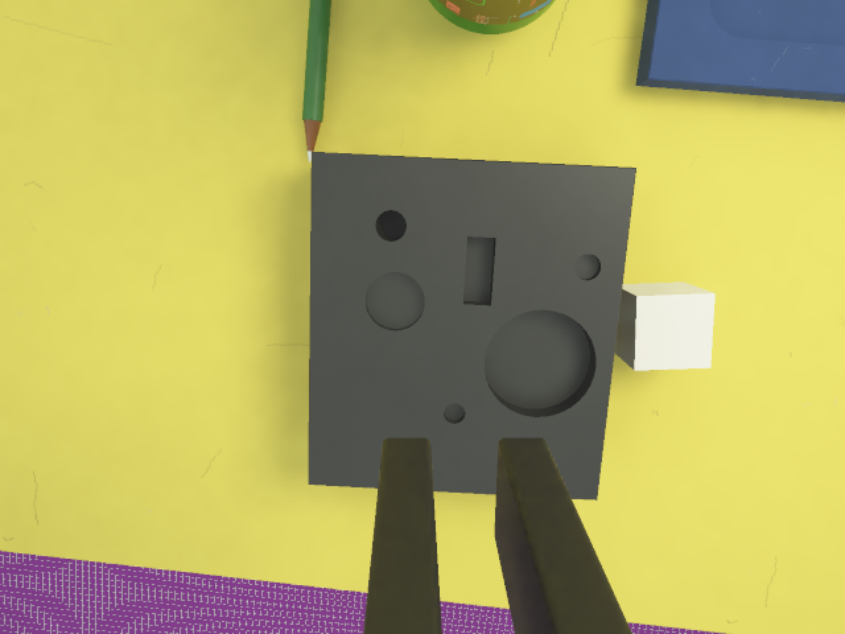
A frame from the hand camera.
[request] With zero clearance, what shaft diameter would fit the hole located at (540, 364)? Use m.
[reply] ~0.04 meters.
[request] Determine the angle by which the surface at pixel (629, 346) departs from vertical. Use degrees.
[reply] ~1 degree.
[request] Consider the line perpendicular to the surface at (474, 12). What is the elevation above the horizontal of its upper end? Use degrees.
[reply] ~0 degrees.
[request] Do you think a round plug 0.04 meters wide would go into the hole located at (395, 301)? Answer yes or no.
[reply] No.
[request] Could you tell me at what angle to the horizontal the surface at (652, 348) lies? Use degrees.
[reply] ~0 degrees.
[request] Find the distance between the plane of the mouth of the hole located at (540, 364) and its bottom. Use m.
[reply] ~0.01 meters.
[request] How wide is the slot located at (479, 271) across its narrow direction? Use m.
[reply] ~0.01 meters.
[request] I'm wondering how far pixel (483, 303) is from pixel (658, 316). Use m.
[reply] ~0.07 meters.
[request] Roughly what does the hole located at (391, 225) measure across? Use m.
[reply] ~0.01 meters.
